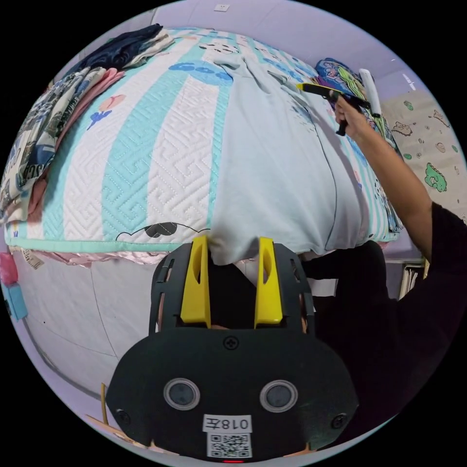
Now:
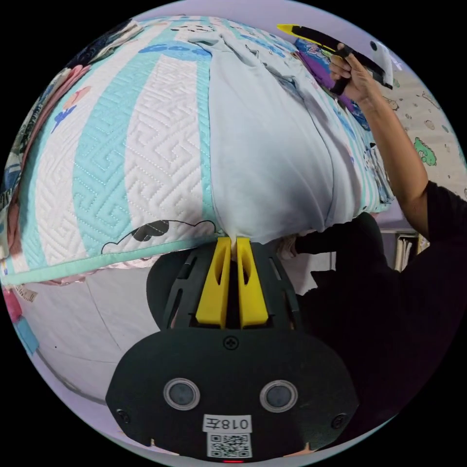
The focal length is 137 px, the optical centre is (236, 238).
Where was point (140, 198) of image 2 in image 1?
[157, 201]
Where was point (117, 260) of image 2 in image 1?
[128, 248]
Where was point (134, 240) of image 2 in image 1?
[146, 234]
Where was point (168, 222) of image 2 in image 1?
[176, 225]
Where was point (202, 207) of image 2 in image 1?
[206, 217]
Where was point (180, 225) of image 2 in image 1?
[186, 229]
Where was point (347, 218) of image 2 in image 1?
[350, 244]
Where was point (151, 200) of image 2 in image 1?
[165, 204]
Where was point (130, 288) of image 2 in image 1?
[131, 285]
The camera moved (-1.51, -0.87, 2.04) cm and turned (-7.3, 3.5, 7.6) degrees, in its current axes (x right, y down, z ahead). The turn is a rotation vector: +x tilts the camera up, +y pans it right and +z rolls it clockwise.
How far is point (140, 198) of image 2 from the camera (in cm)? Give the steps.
Match in image 1: (157, 201)
Lens distortion: too large to triangulate
Depth ≈ 9.6 cm
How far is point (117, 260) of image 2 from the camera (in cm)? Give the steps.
Match in image 1: (128, 248)
Lens distortion: too large to triangulate
Depth ≈ 10.4 cm
